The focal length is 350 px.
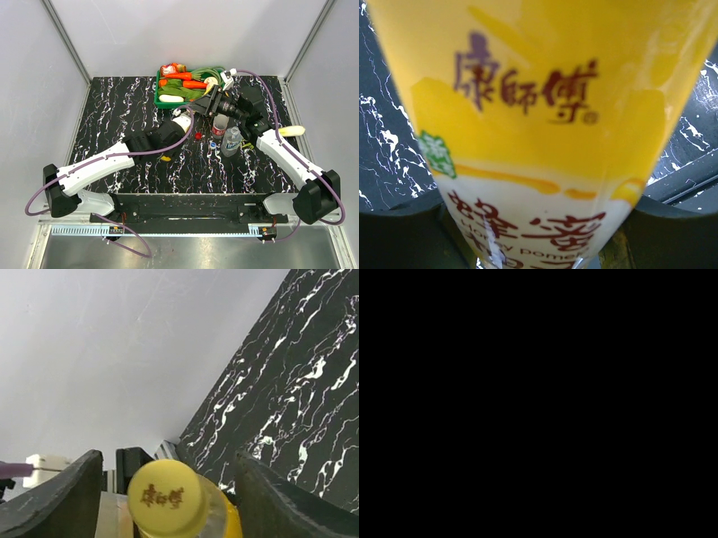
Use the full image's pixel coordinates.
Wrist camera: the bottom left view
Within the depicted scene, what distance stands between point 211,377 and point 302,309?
0.822 feet

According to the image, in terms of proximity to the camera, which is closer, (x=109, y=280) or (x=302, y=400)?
(x=302, y=400)

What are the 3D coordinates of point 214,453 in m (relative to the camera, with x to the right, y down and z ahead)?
(0.070, 0.101, 0.700)

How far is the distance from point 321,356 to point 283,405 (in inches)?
3.93

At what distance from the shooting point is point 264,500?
0.317 feet

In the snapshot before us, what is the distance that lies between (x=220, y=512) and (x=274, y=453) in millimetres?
435

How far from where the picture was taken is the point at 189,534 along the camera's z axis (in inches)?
5.27

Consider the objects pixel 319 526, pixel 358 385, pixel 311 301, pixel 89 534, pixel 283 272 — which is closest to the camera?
pixel 319 526

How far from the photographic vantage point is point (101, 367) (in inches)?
29.93

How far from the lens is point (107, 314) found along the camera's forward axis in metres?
0.717

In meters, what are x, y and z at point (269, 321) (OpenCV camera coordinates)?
(0.183, -0.167, 0.722)

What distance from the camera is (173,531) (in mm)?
130

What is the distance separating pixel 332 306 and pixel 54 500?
611 millimetres

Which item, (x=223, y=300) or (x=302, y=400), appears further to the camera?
(x=223, y=300)

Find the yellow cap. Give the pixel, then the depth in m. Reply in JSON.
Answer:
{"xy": [169, 500], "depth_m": 0.133}

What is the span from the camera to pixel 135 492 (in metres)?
0.135

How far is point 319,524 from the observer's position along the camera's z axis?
0.233ft

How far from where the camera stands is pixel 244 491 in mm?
122
